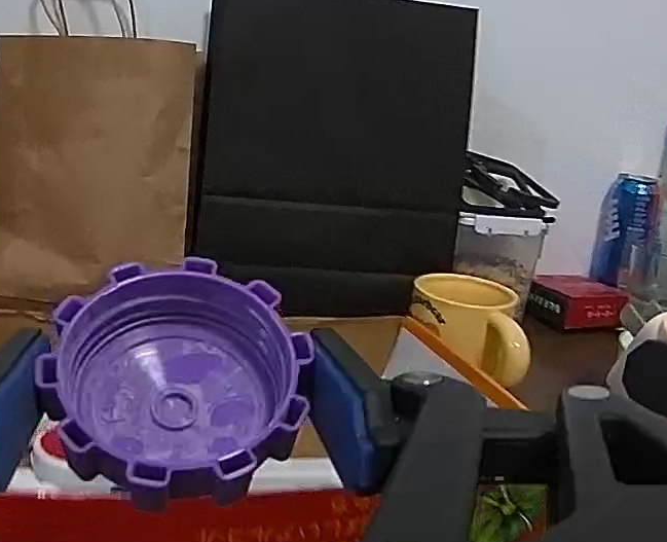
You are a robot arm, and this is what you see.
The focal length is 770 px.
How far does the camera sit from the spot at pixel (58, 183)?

0.705 metres.

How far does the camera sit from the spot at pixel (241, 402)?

0.146 metres.

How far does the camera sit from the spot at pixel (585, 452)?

0.089 metres.

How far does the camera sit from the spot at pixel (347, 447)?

0.119 metres.

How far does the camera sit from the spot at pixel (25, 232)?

0.713 metres.

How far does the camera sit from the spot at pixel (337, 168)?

0.712 metres.

